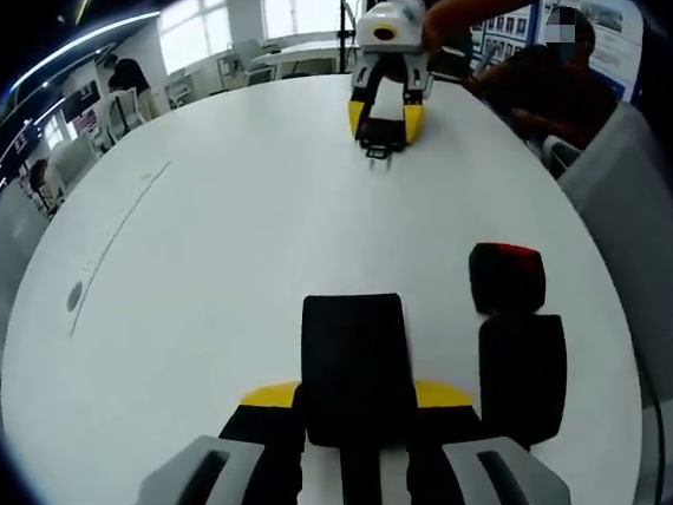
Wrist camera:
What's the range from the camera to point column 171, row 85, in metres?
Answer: 2.477 m
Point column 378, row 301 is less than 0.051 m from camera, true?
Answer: No
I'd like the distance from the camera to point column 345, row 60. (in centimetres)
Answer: 134.6 cm
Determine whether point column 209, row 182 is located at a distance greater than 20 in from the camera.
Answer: No
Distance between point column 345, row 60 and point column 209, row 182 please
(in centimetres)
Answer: 166.1 cm
